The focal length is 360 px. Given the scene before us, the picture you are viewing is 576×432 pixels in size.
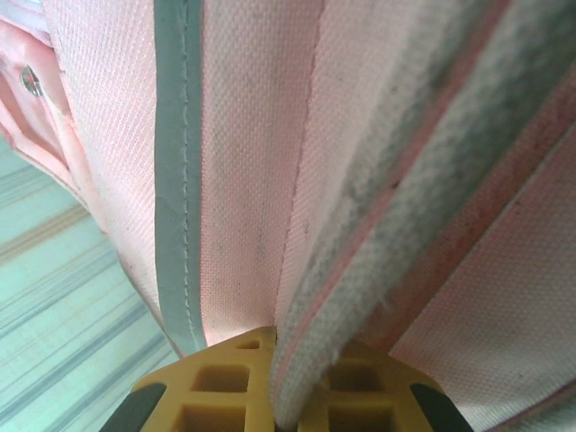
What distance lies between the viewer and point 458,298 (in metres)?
0.066

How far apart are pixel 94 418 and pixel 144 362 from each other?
0.115m

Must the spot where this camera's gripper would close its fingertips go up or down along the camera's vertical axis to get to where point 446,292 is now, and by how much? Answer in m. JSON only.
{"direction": "up", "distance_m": 0.019}

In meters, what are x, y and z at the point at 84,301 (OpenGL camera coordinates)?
(-0.370, -0.161, -0.645)

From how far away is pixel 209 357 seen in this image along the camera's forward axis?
0.238 feet

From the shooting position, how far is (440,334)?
7.1 centimetres

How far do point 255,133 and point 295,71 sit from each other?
0.58 inches

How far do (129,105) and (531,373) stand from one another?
107mm

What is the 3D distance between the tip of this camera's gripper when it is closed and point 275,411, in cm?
3.7

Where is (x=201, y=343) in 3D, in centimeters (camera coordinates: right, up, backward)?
(-2.8, -4.3, -11.7)

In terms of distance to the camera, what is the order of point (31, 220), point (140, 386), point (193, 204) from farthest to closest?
point (31, 220) → point (193, 204) → point (140, 386)

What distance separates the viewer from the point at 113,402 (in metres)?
0.638

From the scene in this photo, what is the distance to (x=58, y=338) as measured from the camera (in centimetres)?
61.3

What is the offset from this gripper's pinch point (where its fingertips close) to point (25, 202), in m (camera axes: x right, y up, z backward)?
(-0.467, 0.053, -0.535)

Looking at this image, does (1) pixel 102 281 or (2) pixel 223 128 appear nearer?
(2) pixel 223 128

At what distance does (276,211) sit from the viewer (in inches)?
3.13

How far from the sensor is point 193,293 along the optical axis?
103 mm

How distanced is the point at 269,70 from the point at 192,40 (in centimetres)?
1.6

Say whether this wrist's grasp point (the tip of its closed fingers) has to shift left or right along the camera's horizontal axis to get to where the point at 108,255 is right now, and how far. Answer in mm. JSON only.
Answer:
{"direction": "left", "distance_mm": 343}

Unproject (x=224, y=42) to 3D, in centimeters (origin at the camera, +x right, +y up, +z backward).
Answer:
(-1.1, 3.0, -6.3)

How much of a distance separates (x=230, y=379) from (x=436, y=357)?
0.043 m

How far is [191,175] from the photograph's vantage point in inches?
3.24

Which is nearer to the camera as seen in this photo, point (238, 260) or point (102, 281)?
point (238, 260)

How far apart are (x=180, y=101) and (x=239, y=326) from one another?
0.218 feet

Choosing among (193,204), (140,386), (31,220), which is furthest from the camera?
(31,220)

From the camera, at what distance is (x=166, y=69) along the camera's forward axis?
71 millimetres
